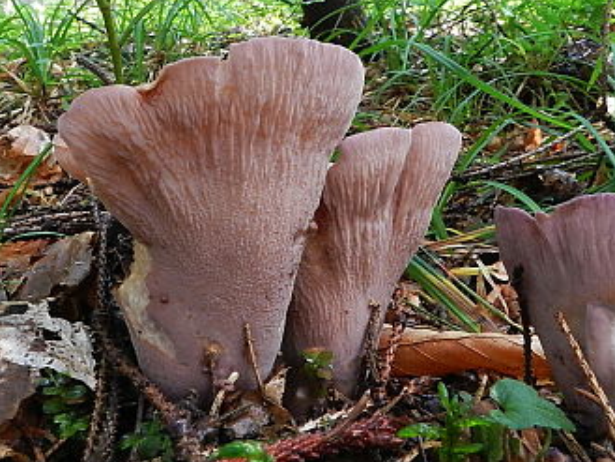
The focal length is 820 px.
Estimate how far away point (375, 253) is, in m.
0.227
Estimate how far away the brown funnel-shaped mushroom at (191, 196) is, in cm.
20.4
